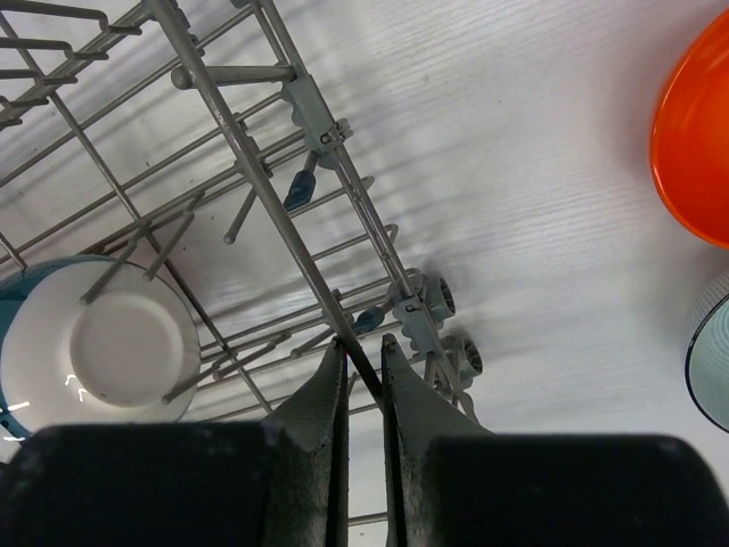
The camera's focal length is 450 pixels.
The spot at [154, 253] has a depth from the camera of 312 mm.
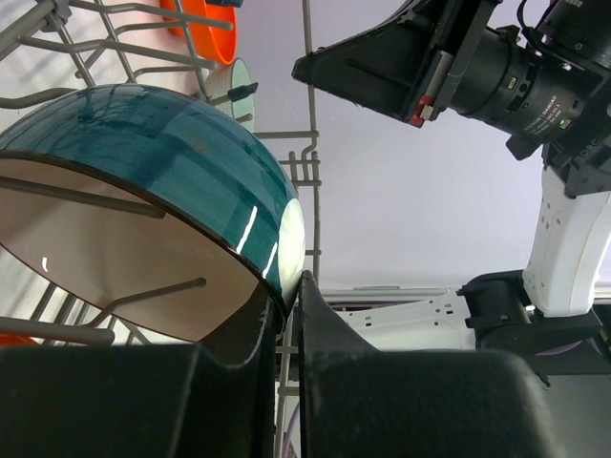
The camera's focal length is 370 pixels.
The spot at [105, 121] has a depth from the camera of 106 mm.
